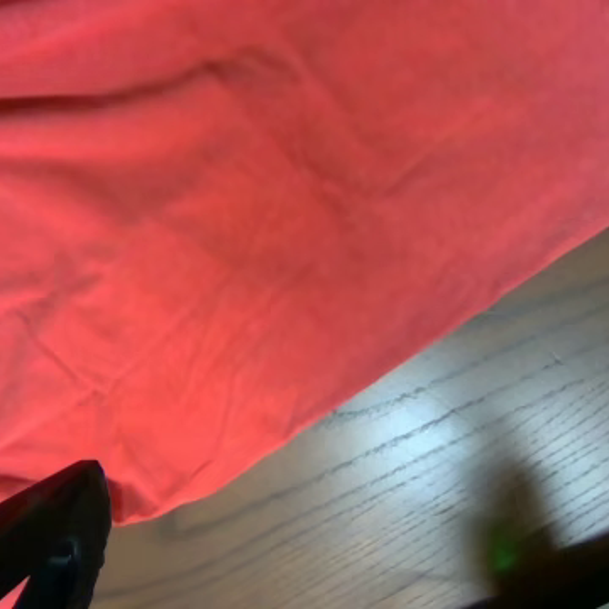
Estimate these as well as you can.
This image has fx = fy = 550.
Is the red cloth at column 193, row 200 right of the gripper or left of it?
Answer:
left
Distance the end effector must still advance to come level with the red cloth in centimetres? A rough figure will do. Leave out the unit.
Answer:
22
